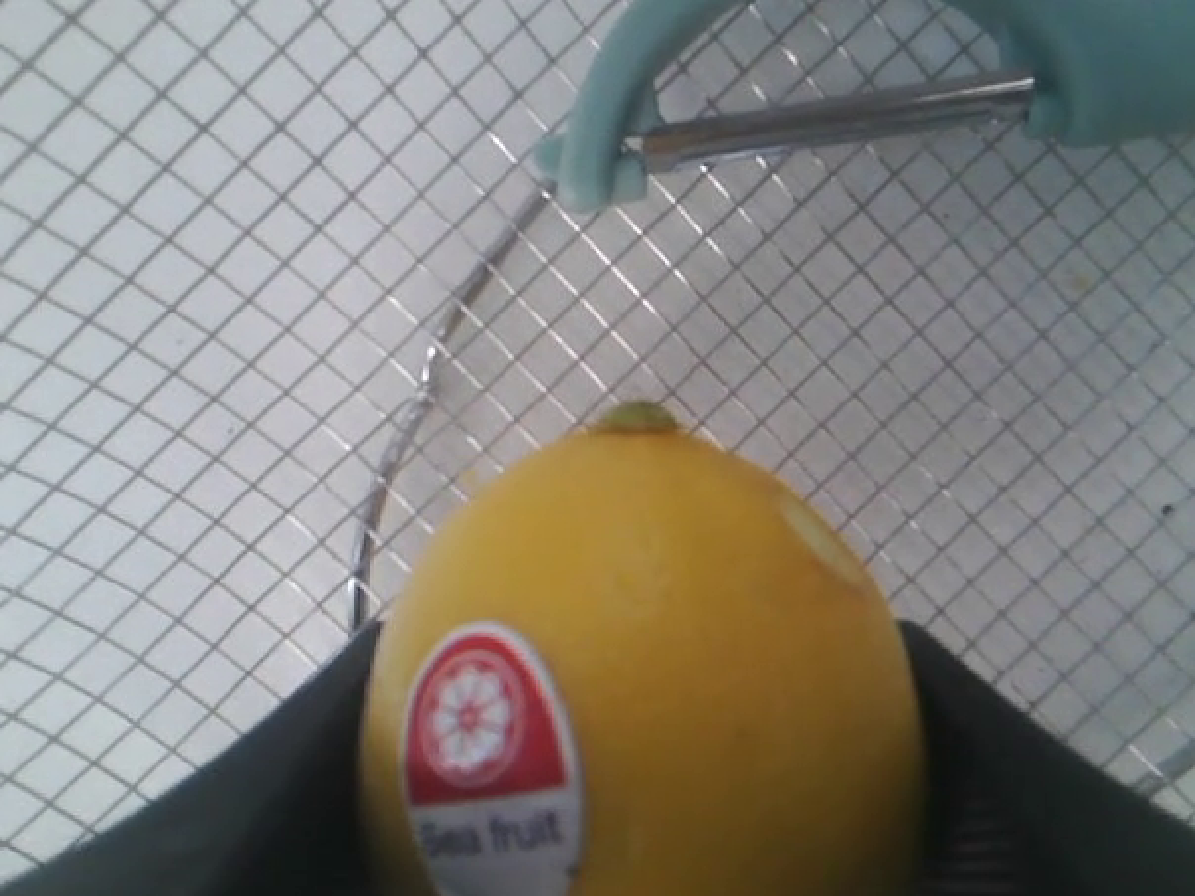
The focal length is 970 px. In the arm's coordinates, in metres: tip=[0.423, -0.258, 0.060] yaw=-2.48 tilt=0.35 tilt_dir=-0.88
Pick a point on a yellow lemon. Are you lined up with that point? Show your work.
Yellow lemon: at (653, 675)
Going straight down, the gripper lands at: (643, 690)
Error right in the image: about 0.001 m
Error up in the image: about 0.012 m
Image right, in the arm's axes = (cos(yaw), sin(yaw)) = (cos(-2.48), sin(-2.48)) = (-0.789, -0.614)
Image up, in the arm's axes = (-sin(yaw), cos(yaw)) = (0.614, -0.789)
Move = error right * image right + error up * image up = 0.001 * (-0.789, -0.614) + 0.012 * (0.614, -0.789) = (0.007, -0.010) m
Target = tip + move = (0.423, -0.258) + (0.007, -0.010) = (0.430, -0.268) m
Length of the move = sqrt(0.007^2 + (-0.010)^2) = 0.012 m
Lined up (within 0.02 m)? 0.012 < 0.02, so yes
